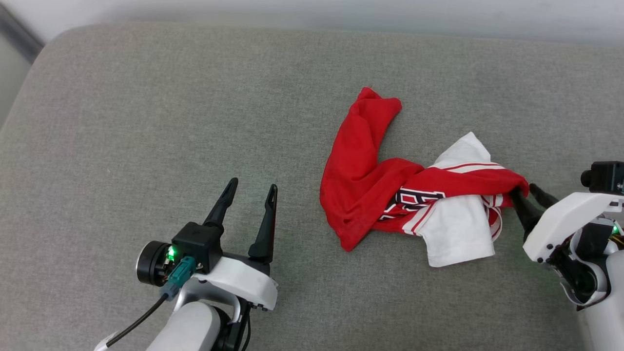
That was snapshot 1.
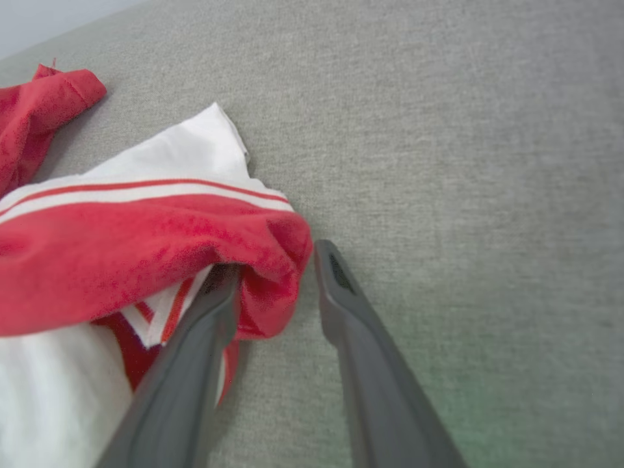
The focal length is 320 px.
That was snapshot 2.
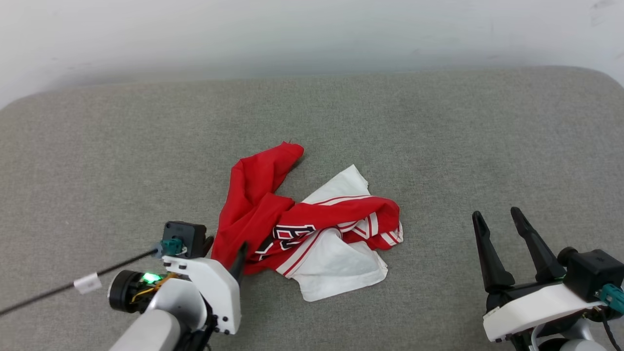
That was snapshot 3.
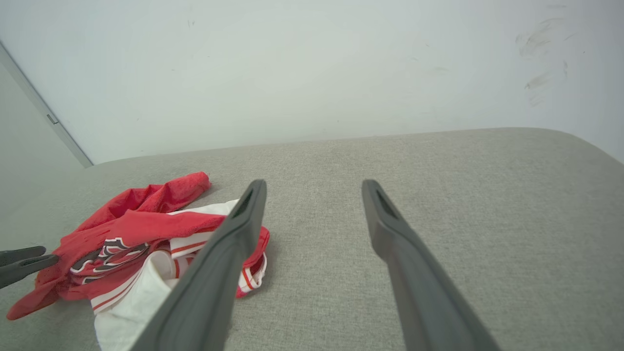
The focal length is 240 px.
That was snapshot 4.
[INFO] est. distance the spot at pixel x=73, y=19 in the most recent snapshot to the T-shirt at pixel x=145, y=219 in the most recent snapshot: 75cm.
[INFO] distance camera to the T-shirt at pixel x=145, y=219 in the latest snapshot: 22cm.
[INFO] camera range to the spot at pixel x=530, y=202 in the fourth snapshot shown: 25cm.
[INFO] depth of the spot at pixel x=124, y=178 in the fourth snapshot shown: 48cm.
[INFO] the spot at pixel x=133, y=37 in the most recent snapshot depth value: 59cm.
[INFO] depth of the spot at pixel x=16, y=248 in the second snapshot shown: 9cm.
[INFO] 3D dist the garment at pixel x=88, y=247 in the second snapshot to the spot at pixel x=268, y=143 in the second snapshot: 9cm.
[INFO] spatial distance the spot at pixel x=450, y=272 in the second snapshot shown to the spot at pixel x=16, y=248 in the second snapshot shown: 14cm.
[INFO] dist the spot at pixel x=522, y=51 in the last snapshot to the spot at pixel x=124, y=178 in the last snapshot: 86cm.
